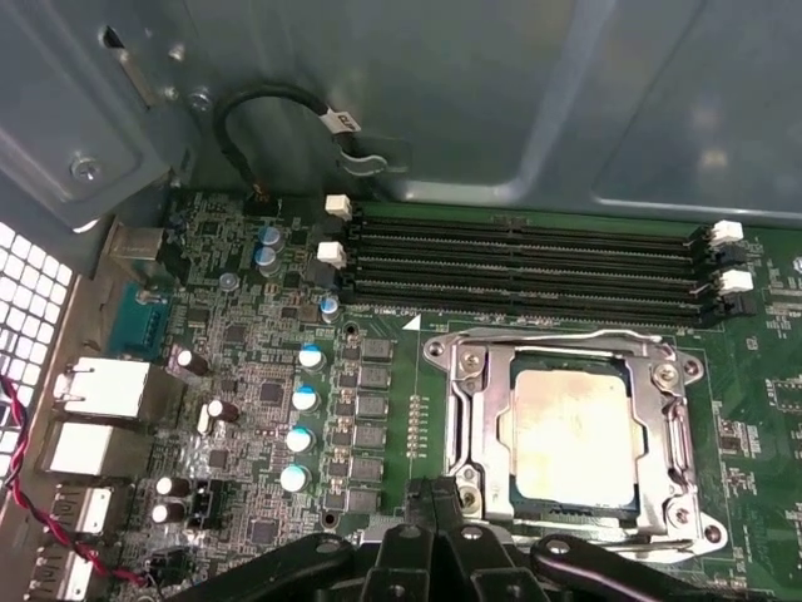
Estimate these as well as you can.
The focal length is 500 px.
**Question:** how wide the cpu near column 572, row 433 is? Roughly is fine. Say it as you would aloud.
**Answer:** Four centimetres.

**Question:** how far is the cpu near column 572, row 433 from the motherboard near column 251, row 375 in real life
Roughly is fine. Say it as you would aloud.
**Answer:** Eleven centimetres.

**Question:** What's the camera depth reading for the motherboard near column 251, row 375? Roughly is fine. Say it as you would aloud.
**Answer:** Eighteen centimetres.

